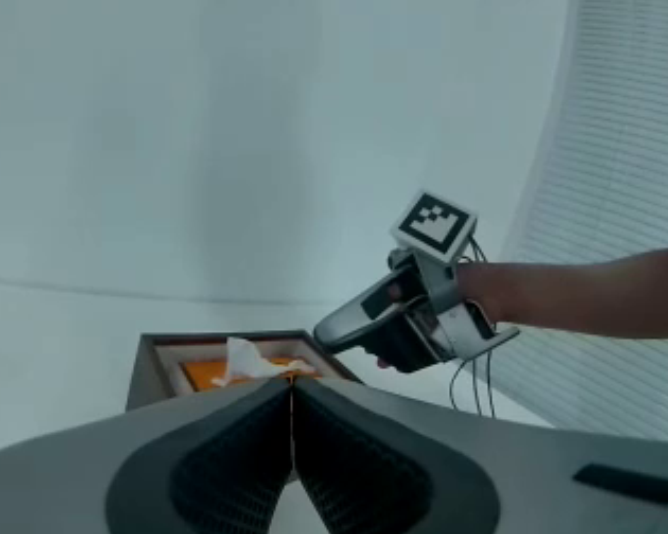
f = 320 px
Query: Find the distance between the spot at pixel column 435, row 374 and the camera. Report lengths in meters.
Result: 0.697 meters.
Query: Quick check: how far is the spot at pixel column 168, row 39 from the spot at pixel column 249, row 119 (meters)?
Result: 0.184 meters.
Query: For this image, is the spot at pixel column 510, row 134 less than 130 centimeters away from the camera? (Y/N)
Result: Y.
